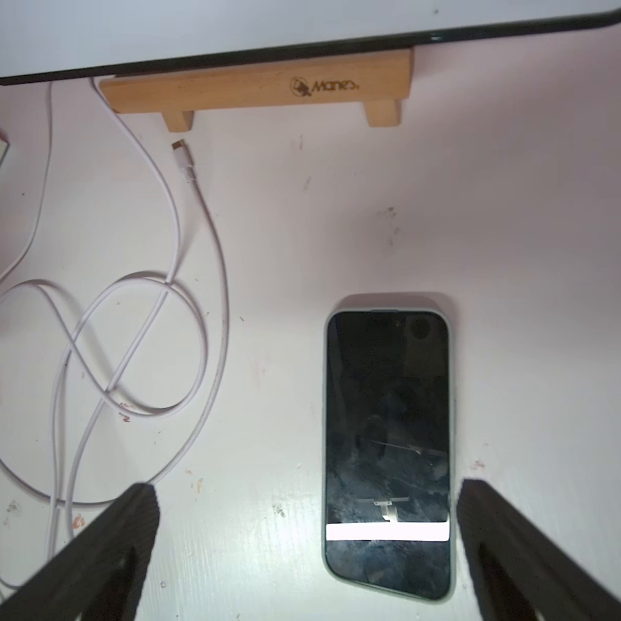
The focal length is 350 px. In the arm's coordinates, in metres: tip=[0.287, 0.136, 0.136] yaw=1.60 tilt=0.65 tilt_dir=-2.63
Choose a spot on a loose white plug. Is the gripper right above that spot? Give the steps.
Loose white plug: at (181, 149)
Spot straight below the gripper: (371, 419)
Gap right in the image ≈ -0.143 m
Gap up in the image ≈ 0.179 m
Image right, in the arm's axes = (cos(yaw), sin(yaw)) = (cos(1.60), sin(1.60)) = (-0.029, 1.000)
Image up, in the arm's axes = (-sin(yaw), cos(yaw)) = (-1.000, -0.029)
Move = gap right * image right + gap up * image up = -0.143 * (-0.029, 1.000) + 0.179 * (-1.000, -0.029) = (-0.175, -0.148) m
Goal = tip + move = (0.287, 0.136) + (-0.175, -0.148) = (0.112, -0.012) m
Distance to move = sqrt((-0.175)^2 + (-0.148)^2) = 0.229 m
Lined up (within 0.02 m)? 0.229 >= 0.02, so no
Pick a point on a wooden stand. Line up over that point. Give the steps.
Wooden stand: at (259, 88)
Spot straight below the gripper: (371, 419)
Gap right in the image ≈ -0.052 m
Gap up in the image ≈ 0.172 m
Image right, in the arm's axes = (cos(yaw), sin(yaw)) = (cos(1.60), sin(1.60)) = (-0.029, 1.000)
Image up, in the arm's axes = (-sin(yaw), cos(yaw)) = (-1.000, -0.029)
Move = gap right * image right + gap up * image up = -0.052 * (-0.029, 1.000) + 0.172 * (-1.000, -0.029) = (-0.170, -0.057) m
Goal = tip + move = (0.287, 0.136) + (-0.170, -0.057) = (0.117, 0.079) m
Distance to move = sqrt((-0.170)^2 + (-0.057)^2) = 0.179 m
Lined up before the move (within 0.02 m)? 0.179 >= 0.02, so no
